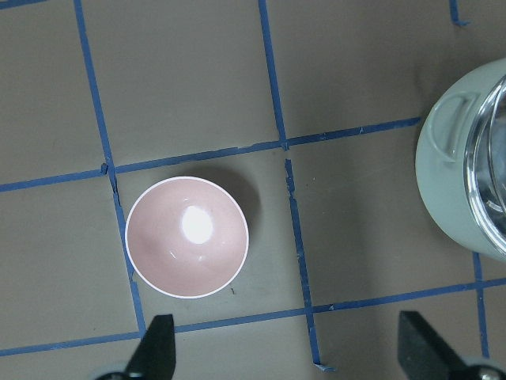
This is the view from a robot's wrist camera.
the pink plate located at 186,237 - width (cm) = 15.0
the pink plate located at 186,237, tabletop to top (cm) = 5.1
